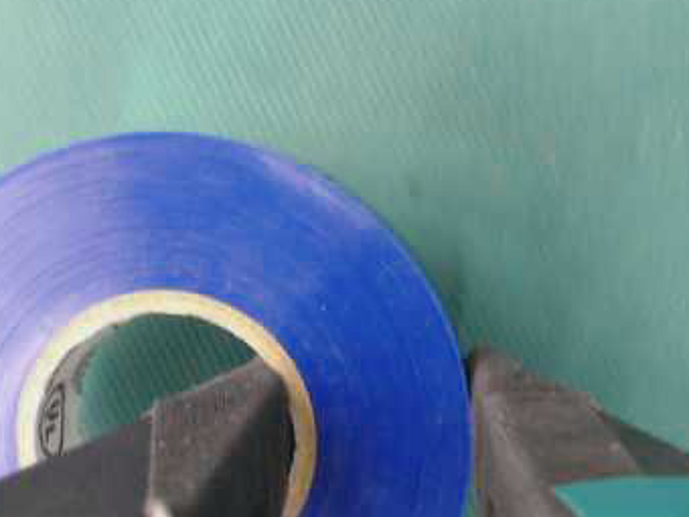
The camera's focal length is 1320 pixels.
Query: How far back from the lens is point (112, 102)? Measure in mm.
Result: The camera is 201 mm from point (112, 102).
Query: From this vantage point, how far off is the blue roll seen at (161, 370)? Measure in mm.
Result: About 186 mm from the camera.
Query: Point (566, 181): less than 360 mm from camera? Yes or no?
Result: yes
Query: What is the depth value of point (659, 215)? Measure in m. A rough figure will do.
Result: Its depth is about 0.19 m.
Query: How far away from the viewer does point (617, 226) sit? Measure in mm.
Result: 192 mm or so.
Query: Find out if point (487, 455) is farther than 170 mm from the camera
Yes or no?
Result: no
